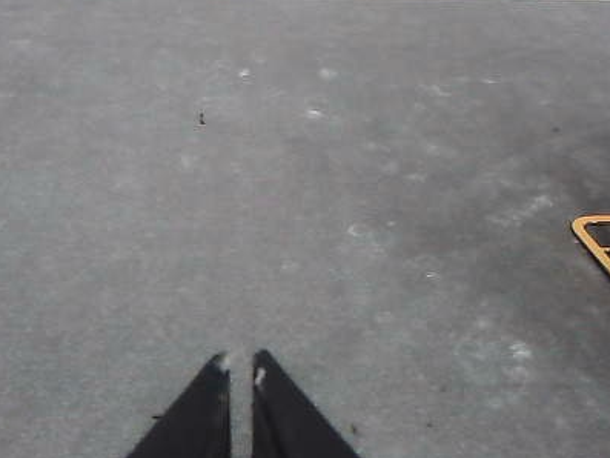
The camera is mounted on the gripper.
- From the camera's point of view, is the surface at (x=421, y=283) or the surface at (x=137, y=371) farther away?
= surface at (x=421, y=283)
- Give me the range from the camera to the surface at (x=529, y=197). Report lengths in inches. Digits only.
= 16.0
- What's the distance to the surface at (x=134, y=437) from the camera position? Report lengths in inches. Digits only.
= 9.9
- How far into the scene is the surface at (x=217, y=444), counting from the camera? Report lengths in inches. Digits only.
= 3.8
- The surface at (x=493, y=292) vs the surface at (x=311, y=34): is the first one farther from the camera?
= No
